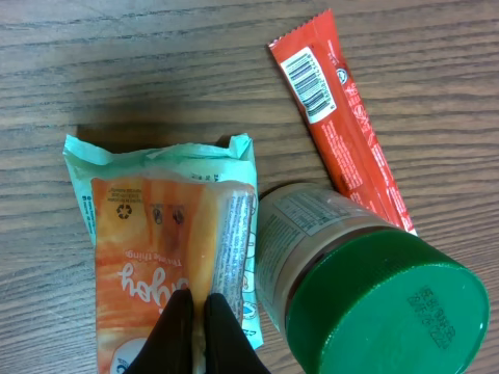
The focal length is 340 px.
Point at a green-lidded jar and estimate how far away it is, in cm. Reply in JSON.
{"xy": [377, 306], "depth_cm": 10.4}
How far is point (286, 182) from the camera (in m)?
0.175
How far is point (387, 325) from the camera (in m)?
0.106
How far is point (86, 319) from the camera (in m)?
0.175
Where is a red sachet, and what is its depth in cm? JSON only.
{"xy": [306, 51], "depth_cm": 15.0}
